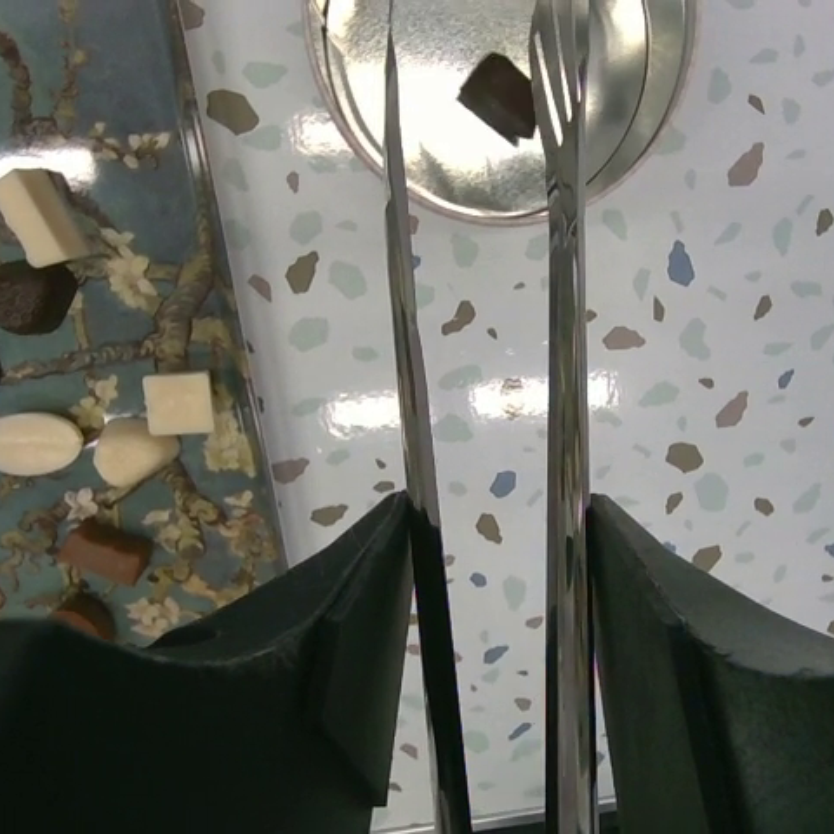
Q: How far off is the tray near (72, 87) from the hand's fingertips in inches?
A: 10 inches in a straight line.
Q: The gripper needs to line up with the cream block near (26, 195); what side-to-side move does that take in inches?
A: Roughly 7 inches to the left.
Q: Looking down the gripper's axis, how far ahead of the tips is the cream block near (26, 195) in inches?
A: It's 6 inches.
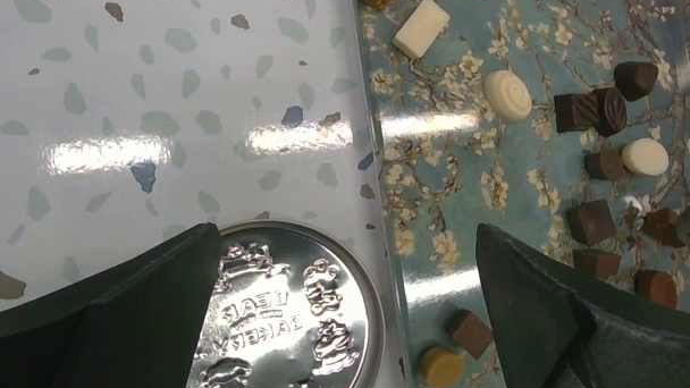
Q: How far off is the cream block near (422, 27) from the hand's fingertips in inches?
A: 7 inches in a straight line.
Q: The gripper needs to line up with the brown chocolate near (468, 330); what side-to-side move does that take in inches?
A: Roughly 3 inches to the right.
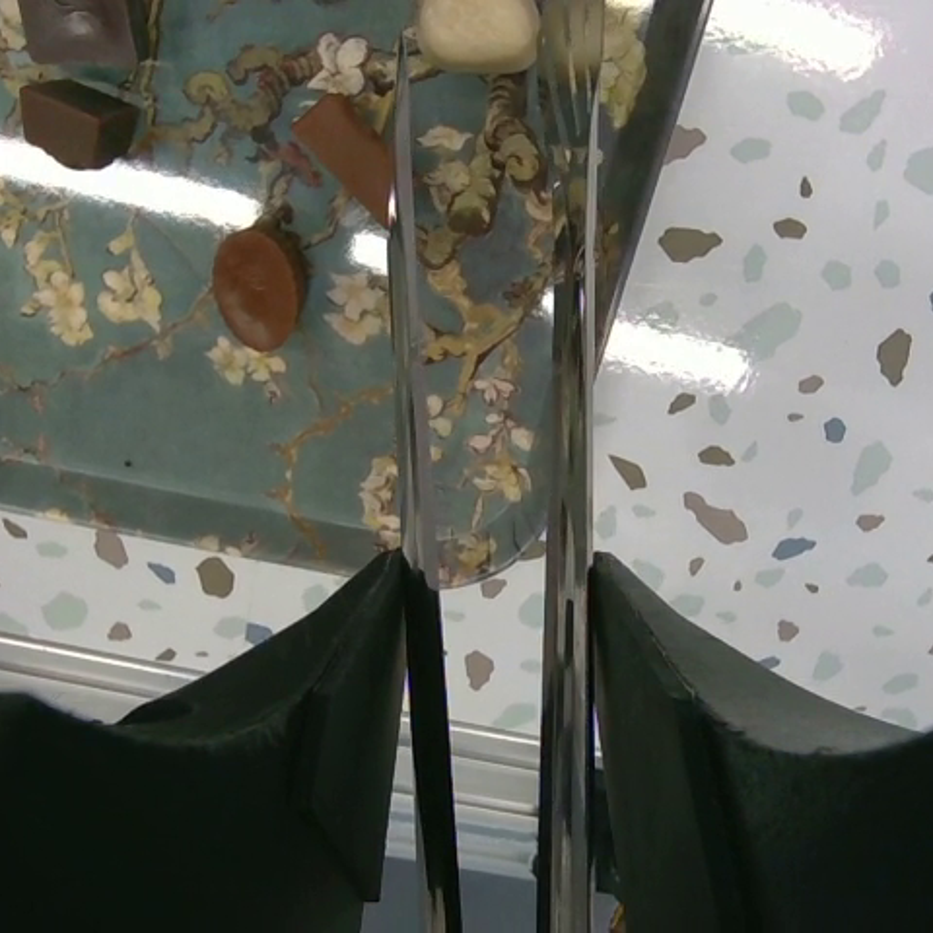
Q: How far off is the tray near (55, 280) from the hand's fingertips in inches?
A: 7 inches in a straight line.
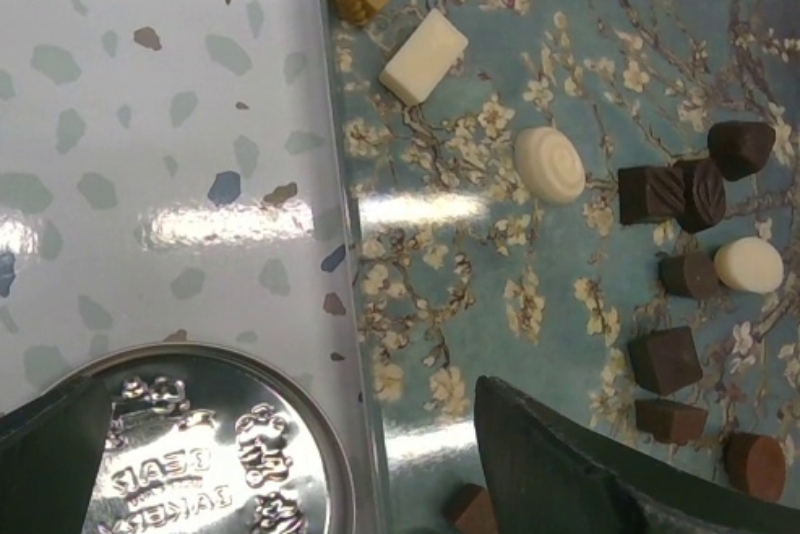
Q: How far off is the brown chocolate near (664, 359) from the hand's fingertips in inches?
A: 8 inches in a straight line.
